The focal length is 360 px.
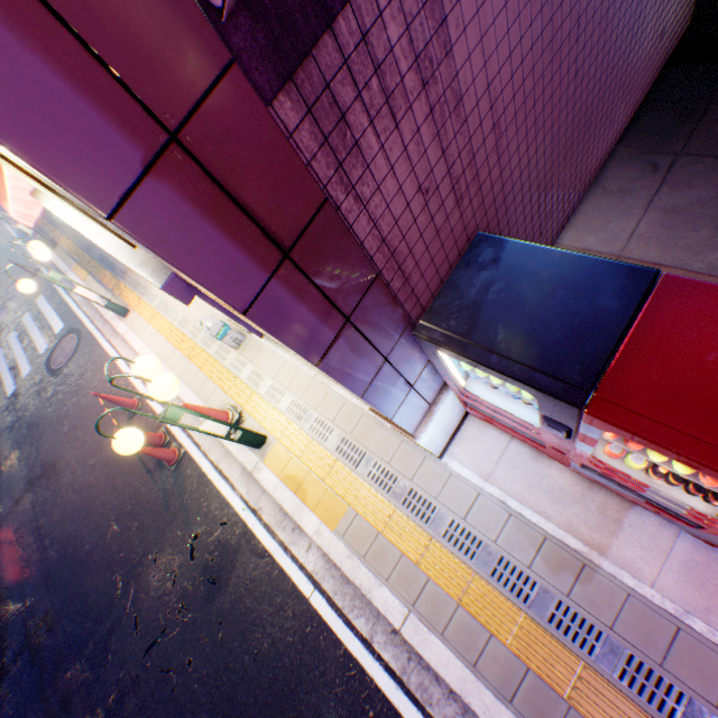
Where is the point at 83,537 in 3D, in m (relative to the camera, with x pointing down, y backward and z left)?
(3.27, -6.56, 5.03)

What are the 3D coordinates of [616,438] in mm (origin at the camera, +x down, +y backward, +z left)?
(543, -2463, -1766)

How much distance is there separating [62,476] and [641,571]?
9.84 m

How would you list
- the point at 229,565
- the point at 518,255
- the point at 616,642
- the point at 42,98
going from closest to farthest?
the point at 42,98 < the point at 518,255 < the point at 616,642 < the point at 229,565

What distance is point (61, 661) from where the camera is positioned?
5.66 m

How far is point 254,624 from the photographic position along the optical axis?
4.53 metres

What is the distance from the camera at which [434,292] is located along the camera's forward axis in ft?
9.47

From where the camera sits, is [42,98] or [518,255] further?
[518,255]

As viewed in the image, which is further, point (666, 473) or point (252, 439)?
point (252, 439)

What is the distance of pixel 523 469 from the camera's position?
371cm

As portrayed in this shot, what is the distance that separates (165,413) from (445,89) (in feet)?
12.8

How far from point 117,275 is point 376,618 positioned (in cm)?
1037

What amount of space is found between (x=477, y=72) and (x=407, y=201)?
2.92 feet

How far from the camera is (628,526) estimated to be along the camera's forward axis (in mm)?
3180

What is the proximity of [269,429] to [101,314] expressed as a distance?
7.49 meters

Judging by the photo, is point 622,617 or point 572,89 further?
point 572,89

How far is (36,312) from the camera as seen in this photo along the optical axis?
1193 cm

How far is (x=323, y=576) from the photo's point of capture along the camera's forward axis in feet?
14.4

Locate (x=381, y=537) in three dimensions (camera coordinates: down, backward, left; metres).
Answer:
(2.02, -4.06, -0.26)

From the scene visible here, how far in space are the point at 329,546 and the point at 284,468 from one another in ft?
4.00

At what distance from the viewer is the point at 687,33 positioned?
4719 millimetres

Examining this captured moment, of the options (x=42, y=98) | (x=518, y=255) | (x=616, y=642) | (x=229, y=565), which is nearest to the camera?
(x=42, y=98)

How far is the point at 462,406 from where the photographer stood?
156 inches
